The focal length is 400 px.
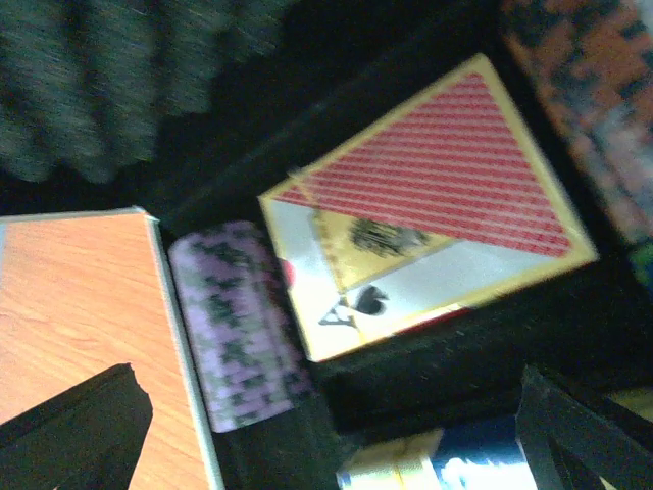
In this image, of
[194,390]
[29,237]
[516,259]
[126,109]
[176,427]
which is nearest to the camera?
[516,259]

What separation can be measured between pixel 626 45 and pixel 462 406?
9.9cm

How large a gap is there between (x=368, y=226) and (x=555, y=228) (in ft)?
0.17

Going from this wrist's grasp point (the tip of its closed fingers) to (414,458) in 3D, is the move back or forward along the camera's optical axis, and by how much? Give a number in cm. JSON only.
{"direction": "forward", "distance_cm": 1.9}

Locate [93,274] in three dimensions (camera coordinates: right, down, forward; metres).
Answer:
(-0.154, 0.020, 0.261)

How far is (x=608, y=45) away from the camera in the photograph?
0.275 ft

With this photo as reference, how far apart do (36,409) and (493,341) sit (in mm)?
110

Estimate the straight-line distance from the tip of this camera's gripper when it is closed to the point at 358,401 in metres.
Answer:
0.05

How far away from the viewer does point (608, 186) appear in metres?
0.09

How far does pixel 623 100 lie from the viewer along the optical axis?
0.08 meters

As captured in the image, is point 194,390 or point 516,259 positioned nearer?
point 516,259

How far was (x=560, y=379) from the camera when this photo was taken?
0.265 ft

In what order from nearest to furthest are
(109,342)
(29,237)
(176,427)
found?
(176,427)
(109,342)
(29,237)

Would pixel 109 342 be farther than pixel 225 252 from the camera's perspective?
Yes

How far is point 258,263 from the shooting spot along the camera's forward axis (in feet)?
0.49

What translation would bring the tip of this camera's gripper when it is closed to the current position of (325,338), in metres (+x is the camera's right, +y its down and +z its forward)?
(-0.001, -0.002, 0.040)

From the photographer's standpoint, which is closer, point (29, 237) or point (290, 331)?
point (290, 331)

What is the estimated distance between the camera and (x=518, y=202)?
106mm

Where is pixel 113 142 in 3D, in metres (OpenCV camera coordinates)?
(-0.076, -0.036, 0.141)

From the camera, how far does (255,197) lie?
0.509ft

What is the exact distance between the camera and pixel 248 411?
0.430ft

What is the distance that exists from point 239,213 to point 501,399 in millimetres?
111

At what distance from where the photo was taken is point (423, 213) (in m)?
0.12

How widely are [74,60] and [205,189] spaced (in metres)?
0.06

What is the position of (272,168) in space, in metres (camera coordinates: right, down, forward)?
(-0.020, -0.027, 0.145)

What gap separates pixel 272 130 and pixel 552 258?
93 mm

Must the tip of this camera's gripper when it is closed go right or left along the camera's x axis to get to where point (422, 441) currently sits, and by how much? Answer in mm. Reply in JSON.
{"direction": "right", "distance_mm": 28}
